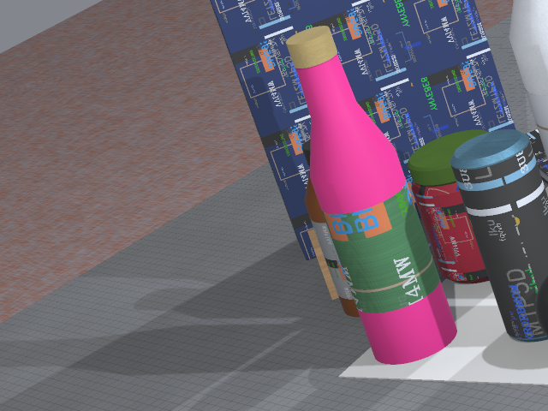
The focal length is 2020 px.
The bottle near [370, 212] is at a depth of one hundred thirty-three centimetres.
The distance from the camera to pixel [265, 381] is one hundred forty-two centimetres.
From the viewpoint of this photo, pixel [488, 383] is one hundred thirty centimetres away.
For pixel [505, 80] versus the can near [507, 222], the deeper object is pixel [505, 80].
The nearer to the camera, of pixel [262, 128] and pixel [183, 23], is pixel [262, 128].
From where the picture was taken, pixel [28, 215] is about four hundred sixty centimetres away.
From where the picture was taken, pixel [29, 151] is about five hundred ten centimetres away.
The can near [507, 222] and the bottle near [370, 212] are nine centimetres apart.
